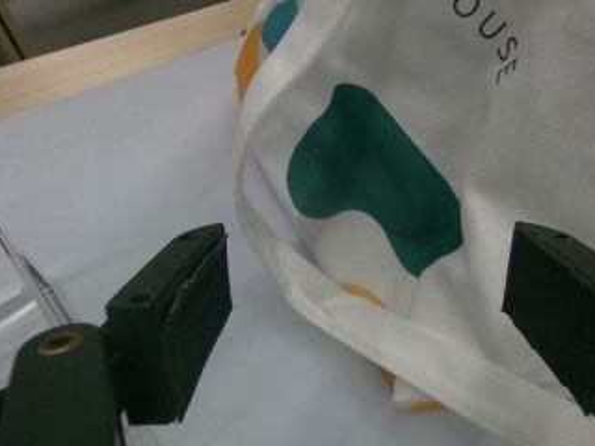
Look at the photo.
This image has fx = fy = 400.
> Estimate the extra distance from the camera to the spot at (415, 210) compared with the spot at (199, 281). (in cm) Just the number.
11.5
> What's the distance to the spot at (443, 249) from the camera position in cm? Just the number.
18.6
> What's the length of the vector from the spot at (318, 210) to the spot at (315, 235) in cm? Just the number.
1.6
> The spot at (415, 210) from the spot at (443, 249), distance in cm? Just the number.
2.3
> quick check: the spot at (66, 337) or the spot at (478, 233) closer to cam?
spot at (66, 337)
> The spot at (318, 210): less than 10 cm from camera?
No.
